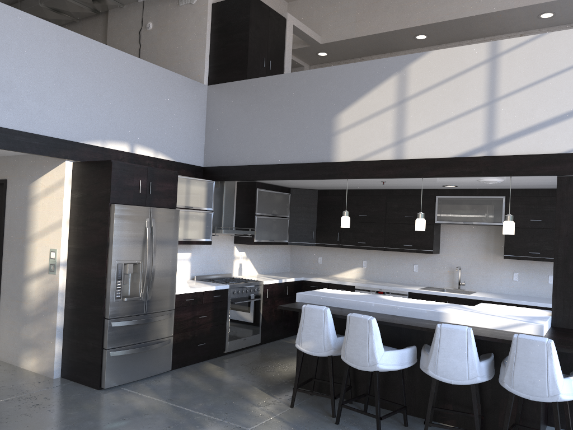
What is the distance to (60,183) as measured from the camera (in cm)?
503

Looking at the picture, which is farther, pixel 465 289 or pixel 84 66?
pixel 465 289

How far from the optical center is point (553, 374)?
3.37m

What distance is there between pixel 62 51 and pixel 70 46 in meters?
0.11

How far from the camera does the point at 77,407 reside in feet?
13.9

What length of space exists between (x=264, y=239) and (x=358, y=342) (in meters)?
3.53

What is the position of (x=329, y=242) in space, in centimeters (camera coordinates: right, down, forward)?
(68, 32, 784)

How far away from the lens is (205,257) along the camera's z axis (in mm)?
6792

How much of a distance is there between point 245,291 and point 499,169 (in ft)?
11.2

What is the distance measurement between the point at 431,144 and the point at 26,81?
155 inches

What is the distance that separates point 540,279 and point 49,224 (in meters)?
5.98

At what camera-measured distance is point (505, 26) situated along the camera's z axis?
695 cm

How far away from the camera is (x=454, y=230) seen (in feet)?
23.4

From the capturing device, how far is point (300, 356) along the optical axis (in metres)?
4.49

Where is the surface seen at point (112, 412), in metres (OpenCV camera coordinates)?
(-1.46, 1.59, 4.16)

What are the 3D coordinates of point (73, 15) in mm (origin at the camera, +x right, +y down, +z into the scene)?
(-3458, -3364, 8057)

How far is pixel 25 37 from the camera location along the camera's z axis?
181 inches

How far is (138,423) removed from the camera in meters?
3.96

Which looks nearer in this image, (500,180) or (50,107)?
(50,107)

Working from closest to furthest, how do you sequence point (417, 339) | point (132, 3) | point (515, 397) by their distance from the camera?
point (515, 397), point (417, 339), point (132, 3)

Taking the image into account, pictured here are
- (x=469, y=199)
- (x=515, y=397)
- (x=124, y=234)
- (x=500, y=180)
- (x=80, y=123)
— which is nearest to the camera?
(x=515, y=397)

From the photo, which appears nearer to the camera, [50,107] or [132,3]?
[50,107]

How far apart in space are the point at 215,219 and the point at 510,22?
4.86m
